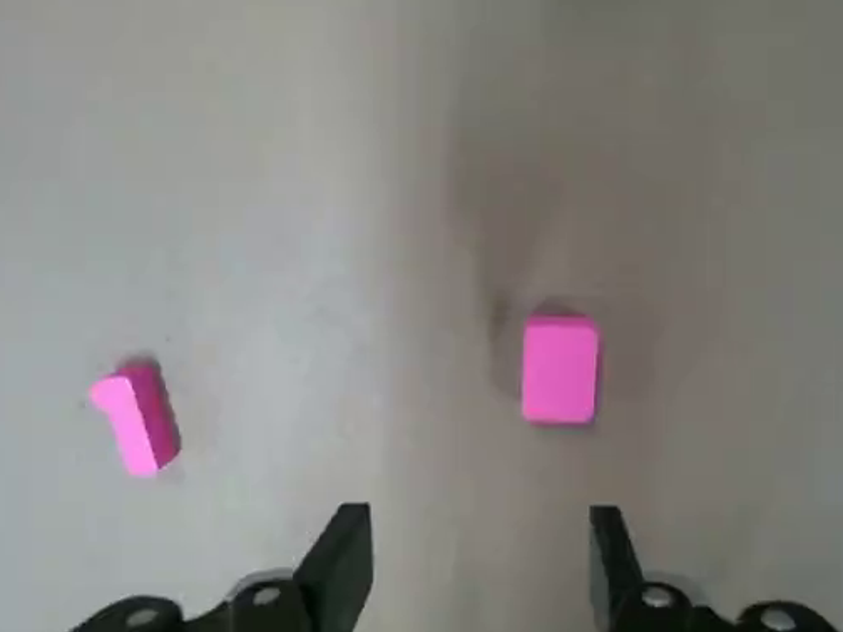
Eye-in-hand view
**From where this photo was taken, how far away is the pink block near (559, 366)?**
about 8.2 in

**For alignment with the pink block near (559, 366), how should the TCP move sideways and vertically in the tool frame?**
right 0.8 in, up 1.2 in

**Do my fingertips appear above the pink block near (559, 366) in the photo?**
no

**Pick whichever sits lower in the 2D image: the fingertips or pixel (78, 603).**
pixel (78, 603)

